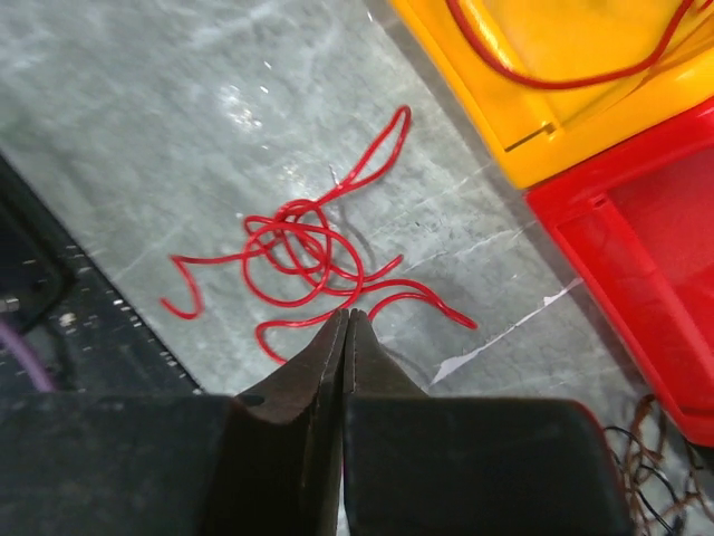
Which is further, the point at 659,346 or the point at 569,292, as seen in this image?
the point at 569,292

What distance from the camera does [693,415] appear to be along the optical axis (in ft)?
0.54

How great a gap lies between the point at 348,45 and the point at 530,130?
93 mm

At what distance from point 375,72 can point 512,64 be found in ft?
0.23

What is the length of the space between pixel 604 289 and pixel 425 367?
9.0 cm

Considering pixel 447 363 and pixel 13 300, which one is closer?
pixel 447 363

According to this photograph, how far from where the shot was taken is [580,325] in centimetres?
20.0

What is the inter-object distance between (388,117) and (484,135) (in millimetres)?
51

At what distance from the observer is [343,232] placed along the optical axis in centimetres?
20.9

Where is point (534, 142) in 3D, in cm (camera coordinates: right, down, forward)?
(5.7, -4.2, 14.7)

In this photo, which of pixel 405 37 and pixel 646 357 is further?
pixel 405 37

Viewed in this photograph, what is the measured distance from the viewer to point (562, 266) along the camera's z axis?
0.644 ft

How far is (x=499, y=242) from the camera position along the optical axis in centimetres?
19.8

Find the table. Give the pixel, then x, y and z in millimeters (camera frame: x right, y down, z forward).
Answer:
[123,123], at (-120, -71, 216)

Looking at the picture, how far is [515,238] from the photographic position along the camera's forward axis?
0.20 m

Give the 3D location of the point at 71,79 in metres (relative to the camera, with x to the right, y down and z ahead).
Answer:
(-0.146, -0.092, 0.215)

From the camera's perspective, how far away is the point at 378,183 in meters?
0.20

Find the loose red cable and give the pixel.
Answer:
(304, 251)

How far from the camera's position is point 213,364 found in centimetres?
23.4
